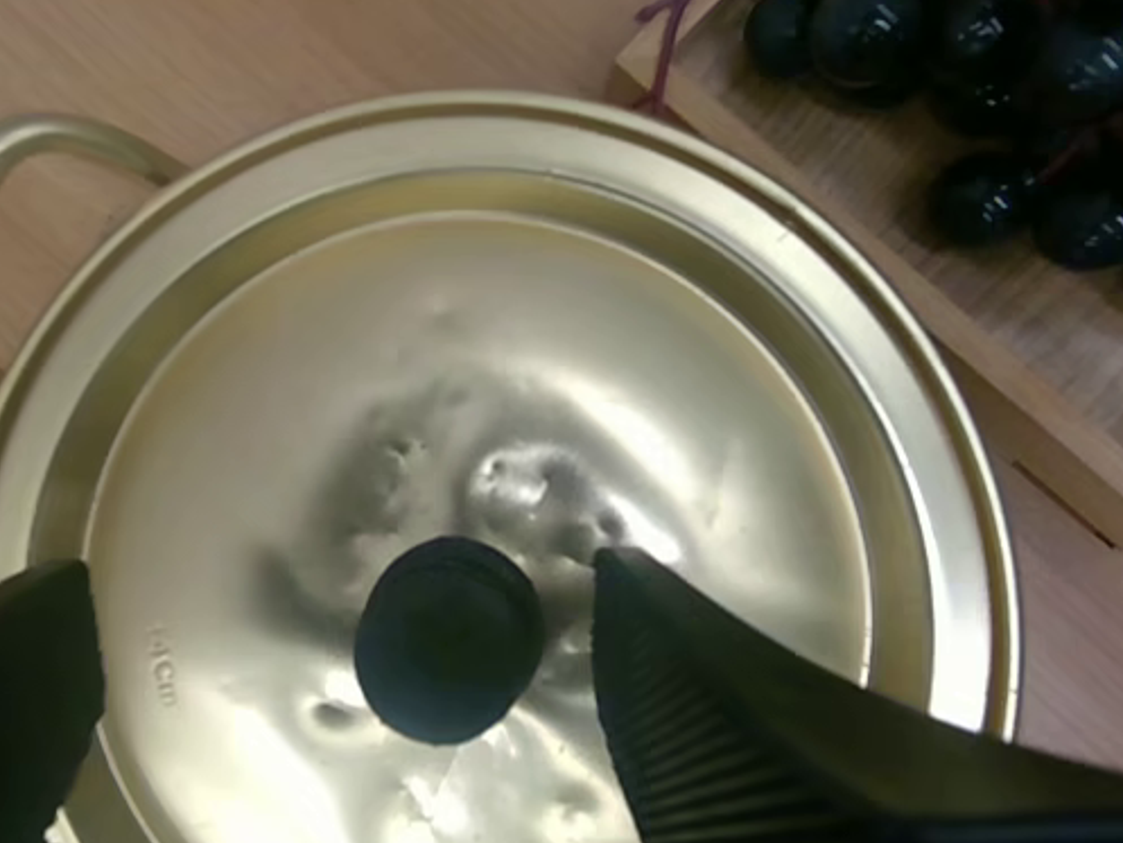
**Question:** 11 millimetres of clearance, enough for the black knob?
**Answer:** no

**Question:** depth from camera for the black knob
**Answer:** 115 millimetres

